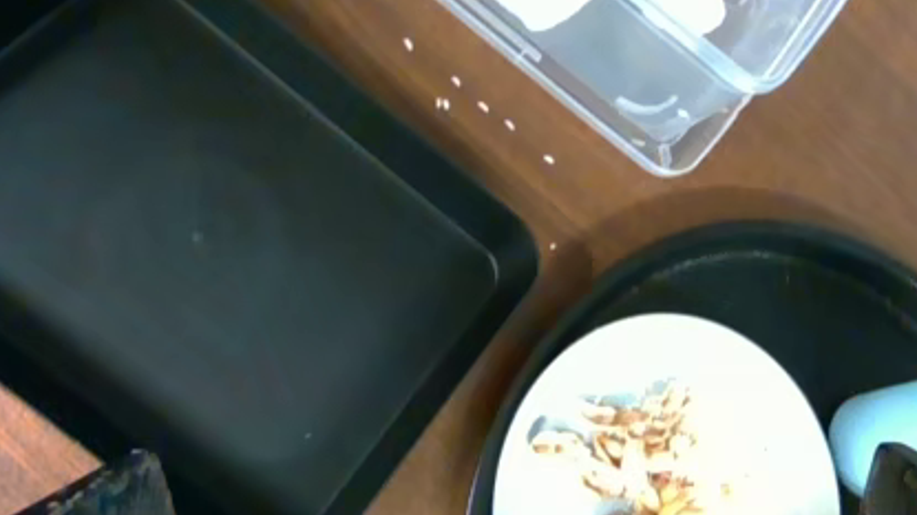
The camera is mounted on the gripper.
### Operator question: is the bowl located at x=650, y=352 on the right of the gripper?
yes

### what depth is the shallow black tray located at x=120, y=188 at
The camera is 33.0 centimetres from the shallow black tray located at x=120, y=188.

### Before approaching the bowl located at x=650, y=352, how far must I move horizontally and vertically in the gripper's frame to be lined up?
To line the gripper up with the bowl located at x=650, y=352 in its own frame, it should move 6.7 centimetres to the right and 14.7 centimetres down.

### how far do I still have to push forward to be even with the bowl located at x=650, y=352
That'd be 23.6 centimetres.

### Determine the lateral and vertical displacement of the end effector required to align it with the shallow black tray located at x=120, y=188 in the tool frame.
In the gripper frame, pointing the fingers straight at the shallow black tray located at x=120, y=188 calls for a shift of 18.5 centimetres to the left and 5.4 centimetres down.

